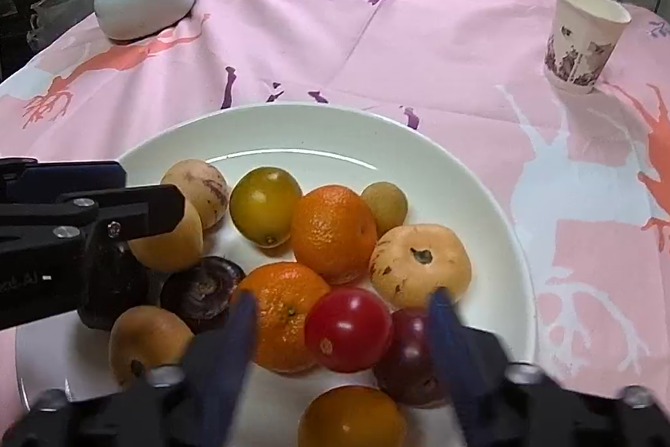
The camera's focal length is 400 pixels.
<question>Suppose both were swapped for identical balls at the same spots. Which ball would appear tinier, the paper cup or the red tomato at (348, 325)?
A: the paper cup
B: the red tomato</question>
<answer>A</answer>
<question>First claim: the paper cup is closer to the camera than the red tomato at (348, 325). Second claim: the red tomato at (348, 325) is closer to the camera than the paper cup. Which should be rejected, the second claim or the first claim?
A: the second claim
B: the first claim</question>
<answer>B</answer>
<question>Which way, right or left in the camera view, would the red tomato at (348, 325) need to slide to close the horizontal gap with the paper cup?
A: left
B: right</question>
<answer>B</answer>
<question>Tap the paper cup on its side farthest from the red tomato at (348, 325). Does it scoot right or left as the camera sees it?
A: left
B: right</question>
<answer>A</answer>
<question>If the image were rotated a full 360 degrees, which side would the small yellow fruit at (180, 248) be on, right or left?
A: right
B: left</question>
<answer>B</answer>
